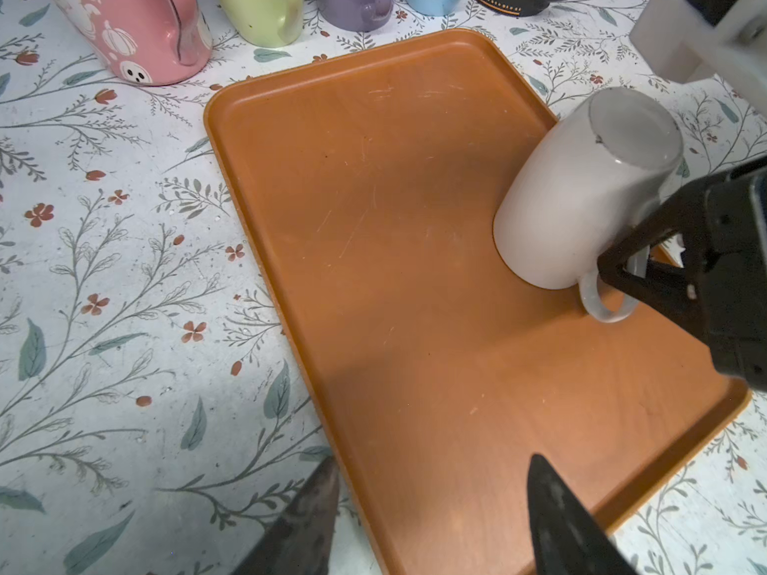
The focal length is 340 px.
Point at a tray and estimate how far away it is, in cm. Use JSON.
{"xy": [394, 269], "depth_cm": 23.6}
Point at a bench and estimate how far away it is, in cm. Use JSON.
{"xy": [84, 306], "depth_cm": 20.5}
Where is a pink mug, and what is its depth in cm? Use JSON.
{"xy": [151, 32], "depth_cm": 24.1}
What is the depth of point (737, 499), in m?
0.210
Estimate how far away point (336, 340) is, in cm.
21.3
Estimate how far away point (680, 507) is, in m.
0.204
